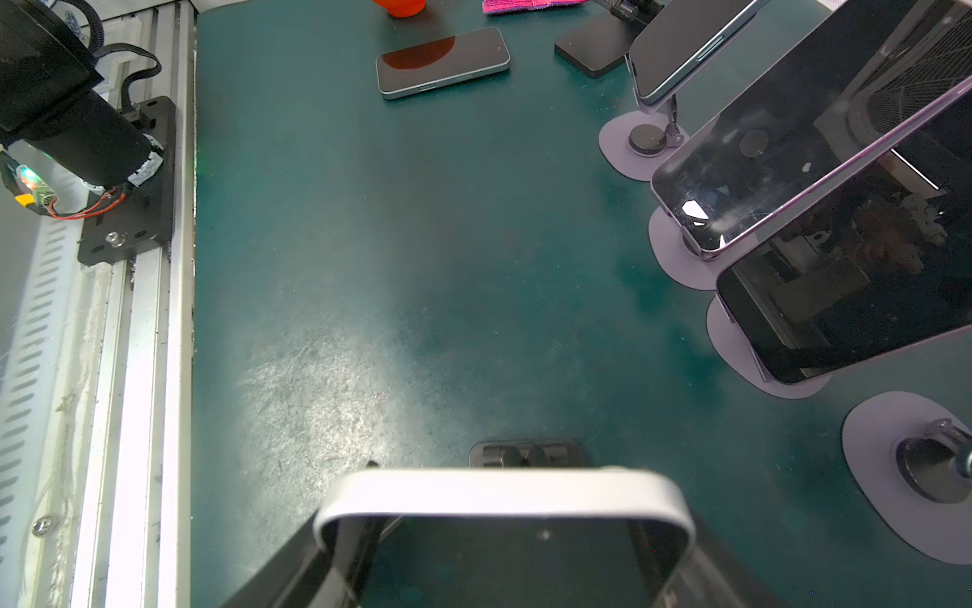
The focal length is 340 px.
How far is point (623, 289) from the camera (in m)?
0.265
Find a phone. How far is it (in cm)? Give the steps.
Location: (437, 64)
Edge pixels: (378, 79), (505, 46)
Size in pixels = √((505 - 378)² + (79 - 46)²) = 131 px
True size ≈ 14.8 cm
Depth = focal length × true size / size in pixels = 340 × 14.8 / 131 = 38.4 cm
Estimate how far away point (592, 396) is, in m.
0.232
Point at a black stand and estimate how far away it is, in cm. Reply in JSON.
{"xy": [595, 45], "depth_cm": 38.2}
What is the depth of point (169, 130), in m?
0.358
